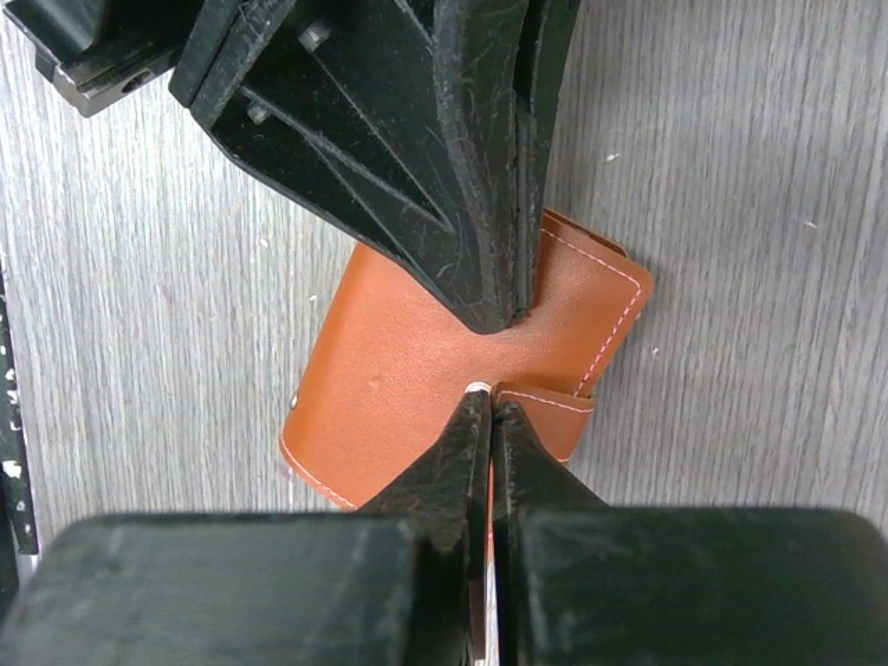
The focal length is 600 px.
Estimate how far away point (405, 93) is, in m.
0.104
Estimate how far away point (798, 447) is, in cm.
17.4
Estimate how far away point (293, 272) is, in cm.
19.4
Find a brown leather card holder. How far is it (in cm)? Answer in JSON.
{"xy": [400, 360], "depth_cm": 16.9}
